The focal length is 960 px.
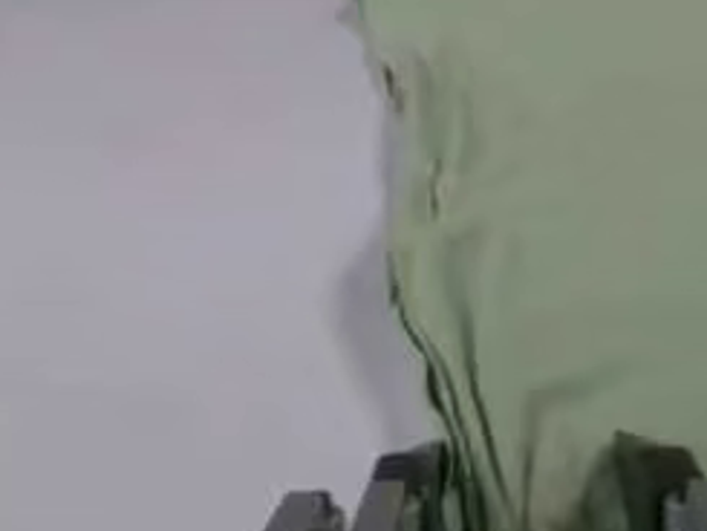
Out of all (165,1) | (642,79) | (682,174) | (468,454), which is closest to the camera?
(468,454)

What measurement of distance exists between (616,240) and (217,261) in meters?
0.142

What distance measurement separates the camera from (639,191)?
346 millimetres

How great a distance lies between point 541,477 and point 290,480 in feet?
0.226

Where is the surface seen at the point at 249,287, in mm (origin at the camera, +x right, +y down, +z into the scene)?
(-34, 7, 335)

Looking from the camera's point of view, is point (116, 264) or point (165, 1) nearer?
point (116, 264)

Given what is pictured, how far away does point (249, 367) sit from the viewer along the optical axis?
30.1 cm

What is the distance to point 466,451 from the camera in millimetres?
264

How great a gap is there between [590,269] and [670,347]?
0.046 meters

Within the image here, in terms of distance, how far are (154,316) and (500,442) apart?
0.129 m

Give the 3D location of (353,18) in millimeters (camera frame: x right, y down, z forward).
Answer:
(1, -135, 522)

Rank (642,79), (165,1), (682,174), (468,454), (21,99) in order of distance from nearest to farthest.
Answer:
(468,454) → (682,174) → (642,79) → (21,99) → (165,1)

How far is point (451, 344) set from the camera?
288 millimetres

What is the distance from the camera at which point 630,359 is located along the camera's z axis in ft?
0.903

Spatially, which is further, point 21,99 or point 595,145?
point 21,99

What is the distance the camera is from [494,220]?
13.35 inches

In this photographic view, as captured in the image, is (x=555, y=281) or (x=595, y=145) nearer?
(x=555, y=281)

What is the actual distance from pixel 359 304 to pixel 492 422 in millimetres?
72

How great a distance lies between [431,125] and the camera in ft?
1.317

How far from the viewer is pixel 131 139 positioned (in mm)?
434

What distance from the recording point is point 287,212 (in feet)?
1.221

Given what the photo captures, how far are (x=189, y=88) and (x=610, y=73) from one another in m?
0.201

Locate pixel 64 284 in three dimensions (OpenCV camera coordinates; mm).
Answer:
(-100, 6, 350)
